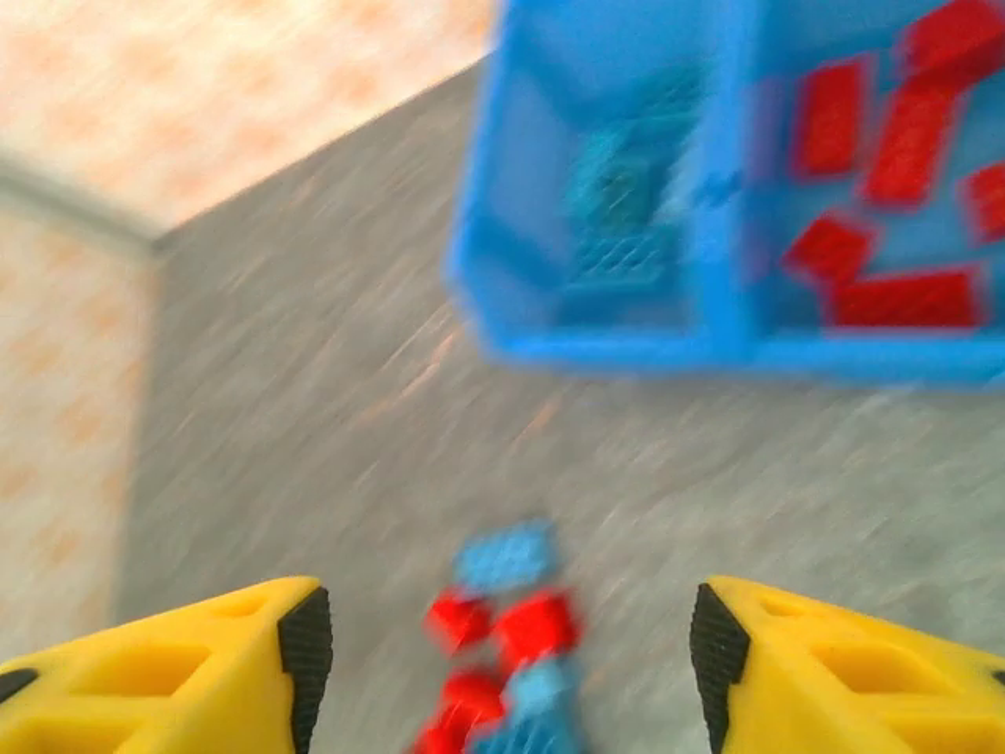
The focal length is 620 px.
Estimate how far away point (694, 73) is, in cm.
40.4
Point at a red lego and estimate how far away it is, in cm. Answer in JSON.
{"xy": [833, 98], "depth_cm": 35.3}
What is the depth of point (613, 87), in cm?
44.0
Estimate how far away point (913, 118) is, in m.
0.326
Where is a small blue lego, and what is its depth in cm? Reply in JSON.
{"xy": [507, 558], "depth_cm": 39.4}
